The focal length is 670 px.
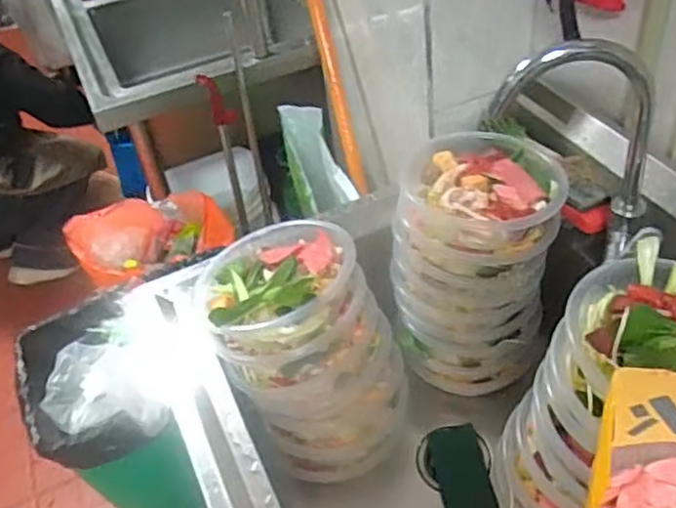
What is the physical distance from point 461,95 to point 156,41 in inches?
44.62

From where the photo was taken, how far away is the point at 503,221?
855 millimetres

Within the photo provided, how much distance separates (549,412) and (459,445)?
10.29 inches

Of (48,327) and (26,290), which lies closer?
(48,327)

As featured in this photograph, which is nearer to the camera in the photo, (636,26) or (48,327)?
(636,26)

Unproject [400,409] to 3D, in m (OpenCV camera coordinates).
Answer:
(0.094, 0.233, 0.991)

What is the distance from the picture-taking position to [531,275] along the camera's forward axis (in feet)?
3.117

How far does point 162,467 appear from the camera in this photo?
1.590 meters

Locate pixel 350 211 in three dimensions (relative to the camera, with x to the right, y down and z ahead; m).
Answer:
(0.021, -0.069, 1.085)

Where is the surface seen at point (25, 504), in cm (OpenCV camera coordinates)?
(-77.7, 62.5, 171.7)

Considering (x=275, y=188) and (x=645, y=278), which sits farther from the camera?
(x=275, y=188)

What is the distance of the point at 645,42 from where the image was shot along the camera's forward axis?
83.0cm

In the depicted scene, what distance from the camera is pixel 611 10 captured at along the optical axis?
0.850 metres

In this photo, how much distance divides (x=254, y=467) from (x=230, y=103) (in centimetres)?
103.3

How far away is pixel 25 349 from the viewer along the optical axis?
1290 millimetres

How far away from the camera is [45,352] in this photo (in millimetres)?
1281

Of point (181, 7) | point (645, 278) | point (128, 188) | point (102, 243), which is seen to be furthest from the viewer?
point (128, 188)

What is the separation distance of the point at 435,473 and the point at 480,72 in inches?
24.85

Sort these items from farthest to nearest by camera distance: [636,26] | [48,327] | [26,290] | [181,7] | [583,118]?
[26,290]
[181,7]
[48,327]
[583,118]
[636,26]

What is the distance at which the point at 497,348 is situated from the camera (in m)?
1.025

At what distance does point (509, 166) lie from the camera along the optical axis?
2.997ft

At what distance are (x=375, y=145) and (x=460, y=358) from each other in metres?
0.527

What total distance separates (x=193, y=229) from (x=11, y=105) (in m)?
0.877
